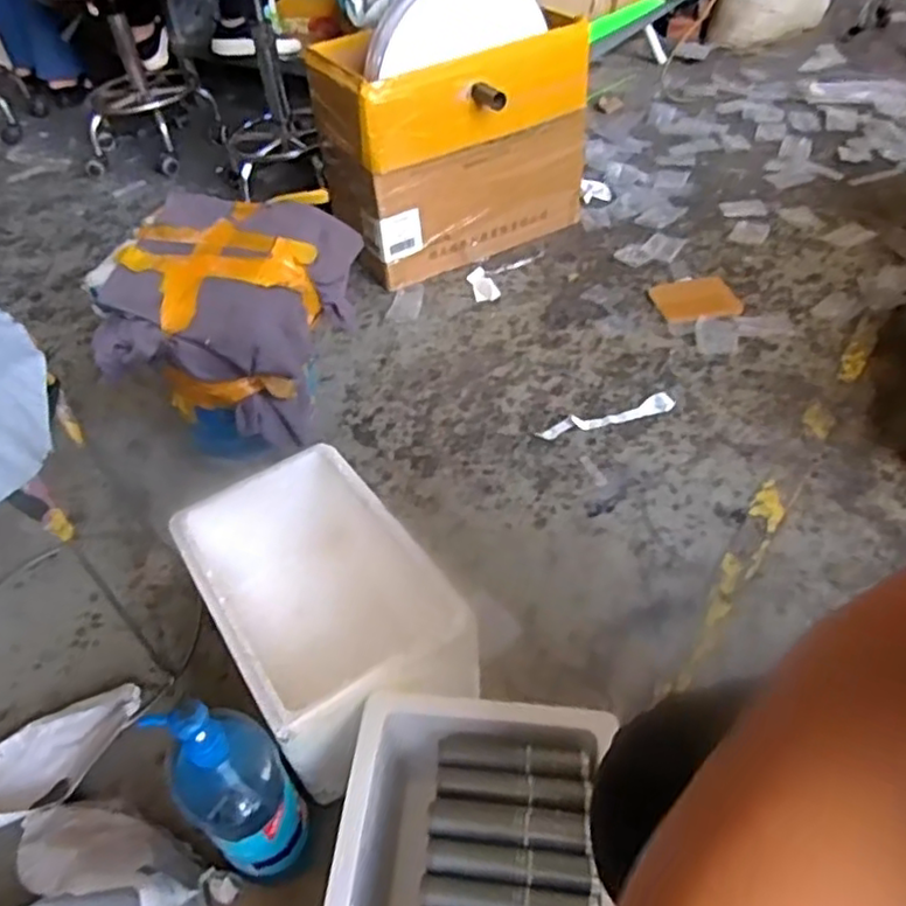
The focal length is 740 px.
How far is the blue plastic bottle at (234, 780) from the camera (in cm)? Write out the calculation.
Edge pixels: (186, 700), (279, 879)
True span ≈ 18.2 cm
Span in pixels = √((279 − 186)² + (879 − 700)²) = 202 px
Distance from the camera = focal length × true span ÷ span in pixels = 740 × 18.2 ÷ 202 = 66.7 cm
